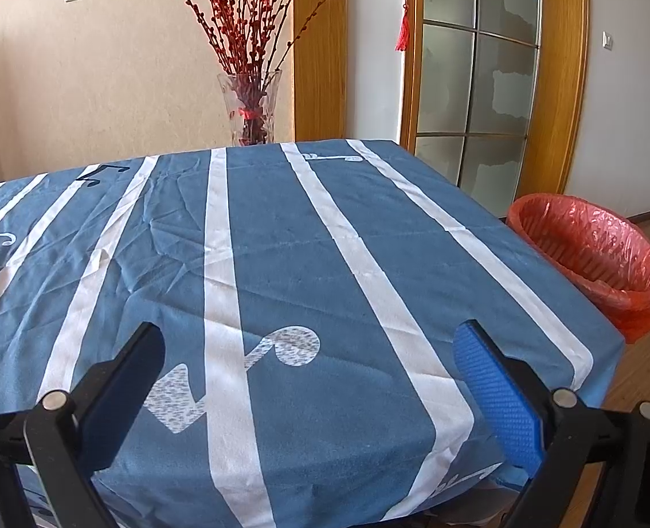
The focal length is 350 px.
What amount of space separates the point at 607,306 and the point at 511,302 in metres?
0.16

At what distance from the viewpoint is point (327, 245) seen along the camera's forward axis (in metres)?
0.36

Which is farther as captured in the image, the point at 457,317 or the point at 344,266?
the point at 344,266

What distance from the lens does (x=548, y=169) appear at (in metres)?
1.50

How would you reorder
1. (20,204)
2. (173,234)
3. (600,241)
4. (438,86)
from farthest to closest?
1. (438,86)
2. (600,241)
3. (20,204)
4. (173,234)

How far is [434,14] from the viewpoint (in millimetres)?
1140

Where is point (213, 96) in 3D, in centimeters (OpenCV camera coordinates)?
(-32.1, -47.9, 89.9)

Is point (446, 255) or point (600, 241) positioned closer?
point (446, 255)

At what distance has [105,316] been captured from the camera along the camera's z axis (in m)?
0.25

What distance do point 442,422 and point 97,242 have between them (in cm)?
38.4

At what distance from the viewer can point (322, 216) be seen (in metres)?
0.41

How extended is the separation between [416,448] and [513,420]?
0.438 feet

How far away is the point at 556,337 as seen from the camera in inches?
9.72

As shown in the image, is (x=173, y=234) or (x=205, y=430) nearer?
(x=205, y=430)

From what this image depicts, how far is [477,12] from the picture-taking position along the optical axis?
3.817ft

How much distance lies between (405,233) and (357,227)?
5.4 cm

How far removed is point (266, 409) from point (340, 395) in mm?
47

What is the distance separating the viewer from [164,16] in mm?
719

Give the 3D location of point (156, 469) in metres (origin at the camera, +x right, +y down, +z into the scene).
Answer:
(-0.093, 0.120, 0.159)

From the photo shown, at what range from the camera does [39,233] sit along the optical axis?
1.158ft

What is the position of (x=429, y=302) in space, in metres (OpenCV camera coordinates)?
(0.088, 0.034, 0.287)

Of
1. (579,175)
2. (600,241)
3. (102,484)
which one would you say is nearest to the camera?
(102,484)

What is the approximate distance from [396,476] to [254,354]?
0.422 ft
